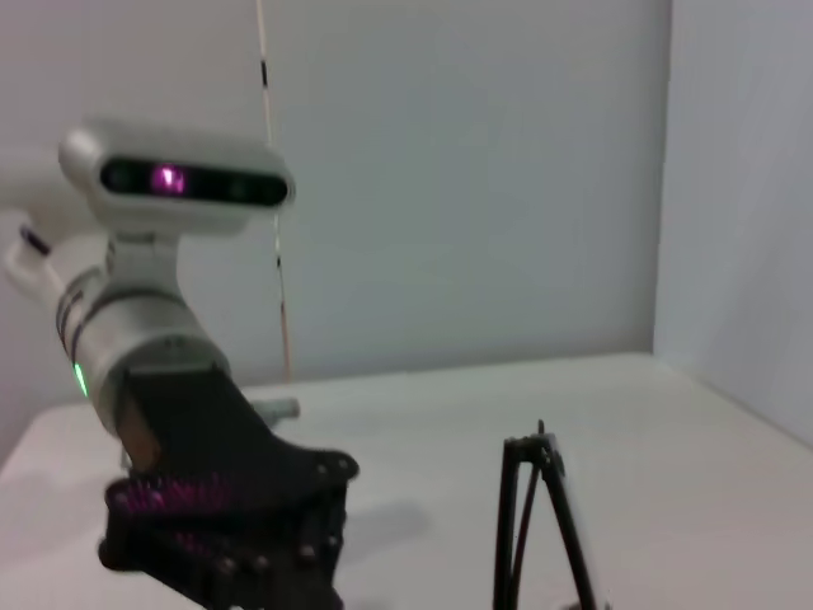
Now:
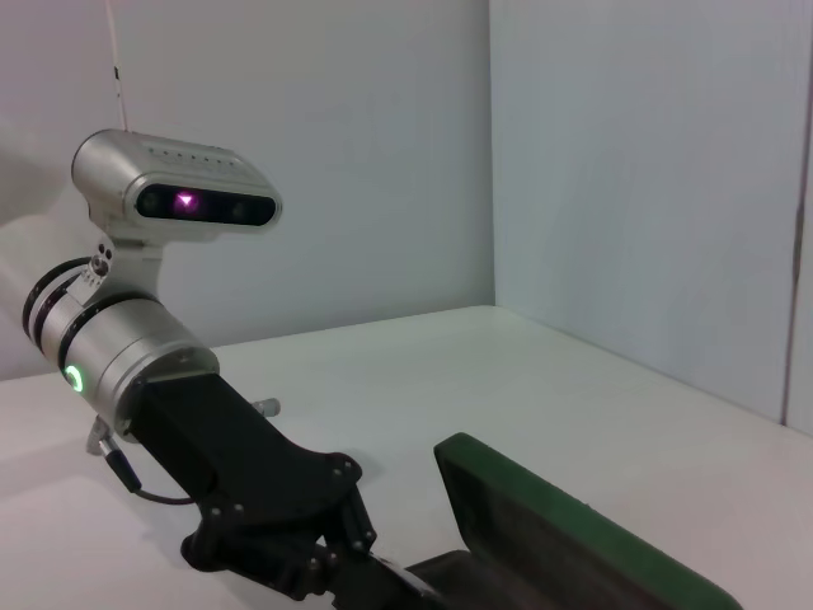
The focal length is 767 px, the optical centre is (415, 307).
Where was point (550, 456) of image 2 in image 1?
[699, 576]
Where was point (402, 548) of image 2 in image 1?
out of view
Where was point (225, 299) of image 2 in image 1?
[356, 323]
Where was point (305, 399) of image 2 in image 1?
[425, 452]
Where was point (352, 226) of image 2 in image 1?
[495, 255]
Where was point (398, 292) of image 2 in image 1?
[539, 328]
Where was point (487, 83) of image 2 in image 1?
[663, 104]
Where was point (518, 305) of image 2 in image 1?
[676, 356]
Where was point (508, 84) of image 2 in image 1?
[689, 109]
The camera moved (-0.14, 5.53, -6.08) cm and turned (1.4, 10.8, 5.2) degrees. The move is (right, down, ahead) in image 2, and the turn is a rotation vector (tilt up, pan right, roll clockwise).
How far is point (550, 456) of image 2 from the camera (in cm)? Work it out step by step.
Match in image 1: (699, 576)
Lens distortion: small
Without the rotation = (699, 576) rotated by (-1.4, -10.8, -5.2) degrees = (568, 563)
Disparity in y = 563 - 456 = 107 px
Pixels from centre = 563 - 307 = 256 px
Depth = (focal length * move down - pixels from centre * move ahead) / disparity = (767 * 5.53 - 256 * (-6.08)) / 107 = (4241.51 - (-1556.48)) / 107 = 5797.99 / 107 = 54.2 cm
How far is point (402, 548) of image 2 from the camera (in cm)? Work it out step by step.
Match in image 1: out of view, so can't triangulate
Depth by eye ≈ 44.5 cm
